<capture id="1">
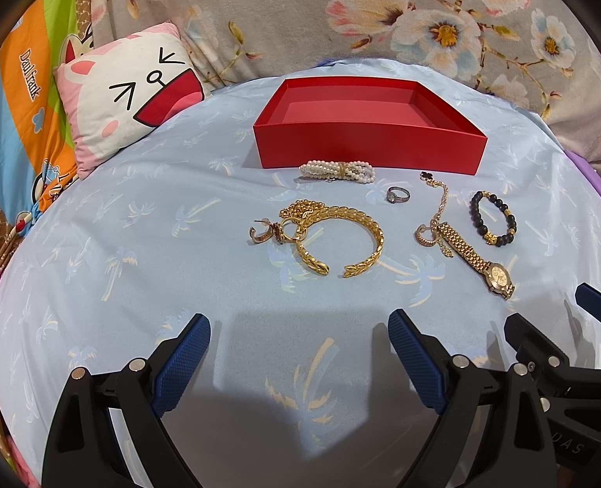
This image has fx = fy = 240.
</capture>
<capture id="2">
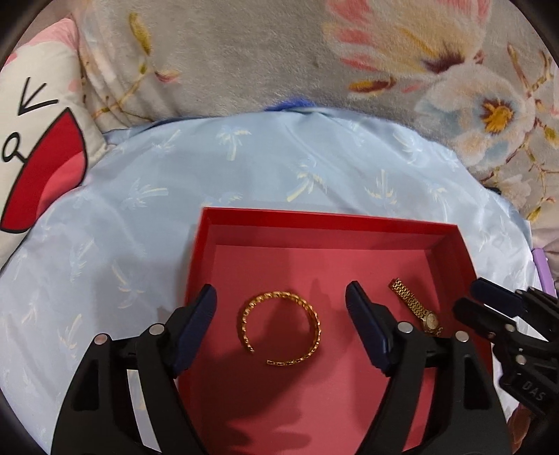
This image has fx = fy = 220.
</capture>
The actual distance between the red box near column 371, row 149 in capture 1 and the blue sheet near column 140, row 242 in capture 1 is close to 232 mm.
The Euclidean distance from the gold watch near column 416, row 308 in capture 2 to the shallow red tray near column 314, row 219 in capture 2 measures 131 mm.
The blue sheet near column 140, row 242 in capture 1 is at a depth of 183 mm.
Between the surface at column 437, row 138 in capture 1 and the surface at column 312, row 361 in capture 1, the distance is 218 mm.
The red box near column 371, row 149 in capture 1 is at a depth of 210 mm.
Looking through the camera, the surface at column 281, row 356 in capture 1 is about 117 mm away.
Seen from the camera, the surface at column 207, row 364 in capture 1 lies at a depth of 114 mm.
